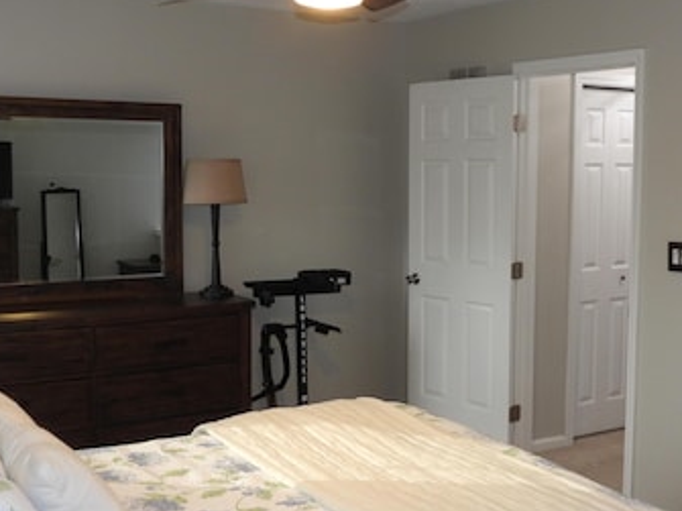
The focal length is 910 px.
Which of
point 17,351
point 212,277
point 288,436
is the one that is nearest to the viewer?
point 288,436

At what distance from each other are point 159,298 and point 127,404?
0.61m

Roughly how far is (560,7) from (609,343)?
2029 millimetres

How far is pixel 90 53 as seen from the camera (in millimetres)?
4448

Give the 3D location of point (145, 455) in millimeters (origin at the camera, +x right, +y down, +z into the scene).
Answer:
(-584, 597, 2743)

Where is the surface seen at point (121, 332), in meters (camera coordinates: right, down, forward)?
(-1.00, 0.35, 4.16)

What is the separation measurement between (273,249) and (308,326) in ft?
1.54

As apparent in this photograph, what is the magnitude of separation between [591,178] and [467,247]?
0.90m

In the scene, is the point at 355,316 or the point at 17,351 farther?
the point at 355,316

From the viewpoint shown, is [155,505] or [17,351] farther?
[17,351]

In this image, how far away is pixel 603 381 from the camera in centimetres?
528

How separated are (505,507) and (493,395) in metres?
2.53

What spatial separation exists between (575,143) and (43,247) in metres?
2.83

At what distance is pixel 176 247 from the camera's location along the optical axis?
4.64 metres

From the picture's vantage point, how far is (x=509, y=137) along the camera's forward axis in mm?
4533

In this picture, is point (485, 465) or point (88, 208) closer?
point (485, 465)

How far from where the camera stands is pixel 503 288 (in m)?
4.62

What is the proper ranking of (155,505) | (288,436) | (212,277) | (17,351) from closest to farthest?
(155,505) → (288,436) → (17,351) → (212,277)

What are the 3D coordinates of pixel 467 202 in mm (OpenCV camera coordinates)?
(670, -281, 4787)

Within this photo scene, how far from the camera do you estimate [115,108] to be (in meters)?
4.43

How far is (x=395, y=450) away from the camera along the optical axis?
270 cm

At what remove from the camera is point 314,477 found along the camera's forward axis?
2.50 m

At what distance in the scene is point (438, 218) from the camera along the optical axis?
4972 millimetres
